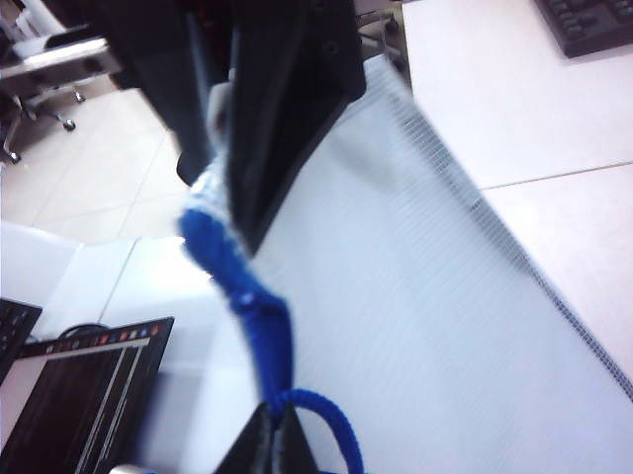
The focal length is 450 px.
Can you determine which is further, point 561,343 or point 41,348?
point 41,348

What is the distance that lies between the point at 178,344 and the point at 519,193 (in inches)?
15.19

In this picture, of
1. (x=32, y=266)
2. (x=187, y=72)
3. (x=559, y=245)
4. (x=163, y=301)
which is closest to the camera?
(x=187, y=72)

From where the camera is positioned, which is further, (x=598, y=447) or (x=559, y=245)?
(x=559, y=245)

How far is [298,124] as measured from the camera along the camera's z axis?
5.54 inches

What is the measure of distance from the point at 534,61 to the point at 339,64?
20.56 inches

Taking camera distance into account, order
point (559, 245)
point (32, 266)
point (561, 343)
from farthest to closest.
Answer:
point (32, 266) → point (559, 245) → point (561, 343)

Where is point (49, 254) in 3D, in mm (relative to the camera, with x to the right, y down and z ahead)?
(-390, 27, 648)

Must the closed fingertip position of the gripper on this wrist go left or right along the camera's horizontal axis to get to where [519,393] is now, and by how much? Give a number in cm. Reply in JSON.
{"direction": "right", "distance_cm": 14.9}

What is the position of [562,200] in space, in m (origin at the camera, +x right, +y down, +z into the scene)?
(0.229, -0.033, 0.432)

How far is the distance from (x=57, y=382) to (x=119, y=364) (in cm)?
8.0

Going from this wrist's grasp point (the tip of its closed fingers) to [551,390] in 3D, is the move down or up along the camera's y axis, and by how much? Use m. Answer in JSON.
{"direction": "down", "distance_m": 0.075}

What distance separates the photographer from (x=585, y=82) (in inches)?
20.49

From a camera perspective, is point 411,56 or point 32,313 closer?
point 32,313

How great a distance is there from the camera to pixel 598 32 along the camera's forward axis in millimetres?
539

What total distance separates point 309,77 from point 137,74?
5.4 centimetres

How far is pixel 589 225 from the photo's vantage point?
0.407 m

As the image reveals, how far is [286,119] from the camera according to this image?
140 mm

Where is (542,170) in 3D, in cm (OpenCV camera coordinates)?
(22.5, -6.7, 46.2)

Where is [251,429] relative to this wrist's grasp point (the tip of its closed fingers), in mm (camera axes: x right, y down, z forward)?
(-4, -1, -11)

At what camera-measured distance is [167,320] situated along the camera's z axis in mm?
471

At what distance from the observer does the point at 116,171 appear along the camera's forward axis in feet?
7.447

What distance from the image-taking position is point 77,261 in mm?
630

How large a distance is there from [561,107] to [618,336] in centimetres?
27.9

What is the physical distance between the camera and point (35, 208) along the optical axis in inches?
90.90

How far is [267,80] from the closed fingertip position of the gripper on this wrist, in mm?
78

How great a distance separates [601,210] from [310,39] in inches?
14.78
